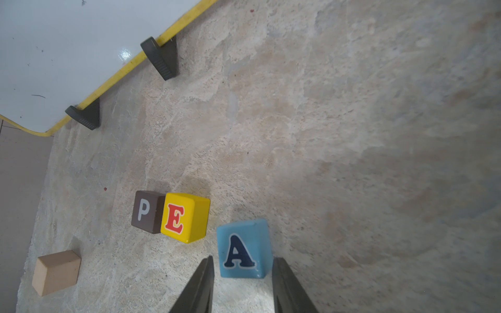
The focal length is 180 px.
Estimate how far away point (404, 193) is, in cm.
9.1
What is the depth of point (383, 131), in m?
0.10
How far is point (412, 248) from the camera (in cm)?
8.7
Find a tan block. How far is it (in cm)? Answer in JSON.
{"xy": [57, 270], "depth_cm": 20.3}
